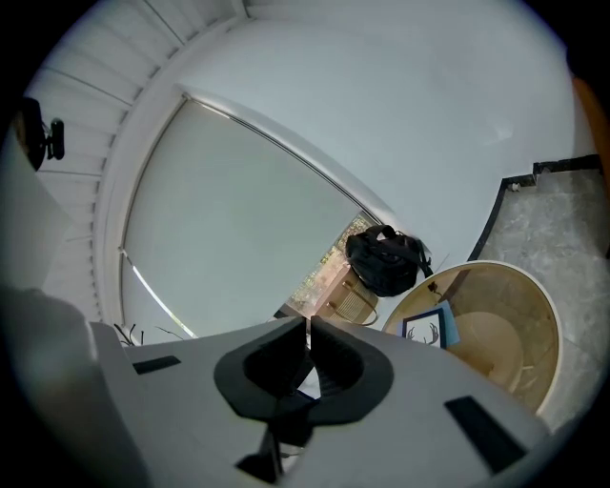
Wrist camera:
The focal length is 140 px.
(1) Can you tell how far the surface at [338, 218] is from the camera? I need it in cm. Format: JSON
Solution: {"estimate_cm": 85.9}
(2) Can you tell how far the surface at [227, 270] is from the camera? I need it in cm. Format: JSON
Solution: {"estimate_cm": 94.2}
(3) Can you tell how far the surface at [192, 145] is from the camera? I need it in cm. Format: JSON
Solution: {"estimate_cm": 82.5}
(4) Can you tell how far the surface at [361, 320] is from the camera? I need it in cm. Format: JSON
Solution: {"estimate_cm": 75.7}
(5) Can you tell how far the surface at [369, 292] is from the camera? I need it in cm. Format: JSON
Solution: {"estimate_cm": 77.4}
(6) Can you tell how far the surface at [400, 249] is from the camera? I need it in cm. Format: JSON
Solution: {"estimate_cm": 57.7}
